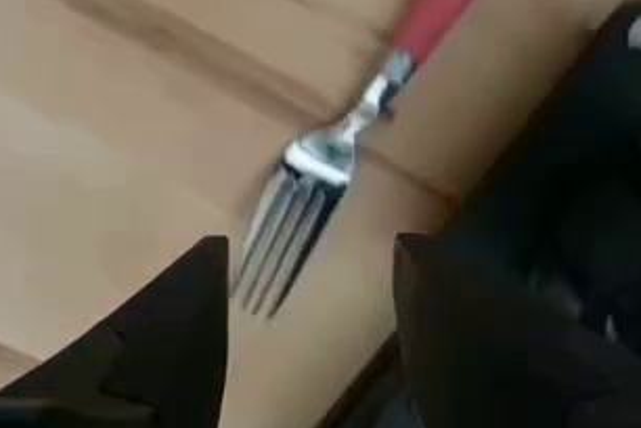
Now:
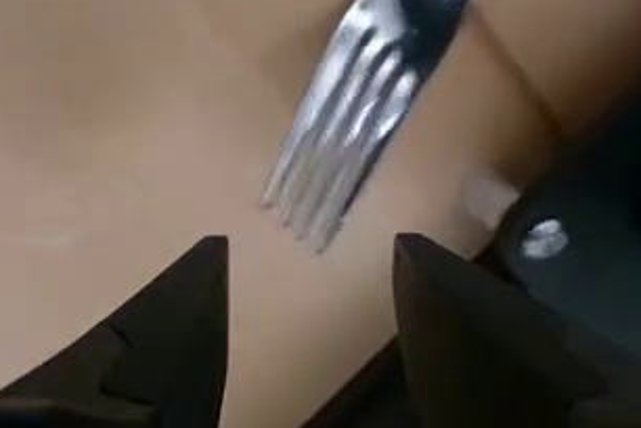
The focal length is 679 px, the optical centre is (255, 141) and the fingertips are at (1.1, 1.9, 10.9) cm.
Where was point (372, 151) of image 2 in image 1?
[303, 248]
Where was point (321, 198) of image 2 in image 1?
[269, 283]
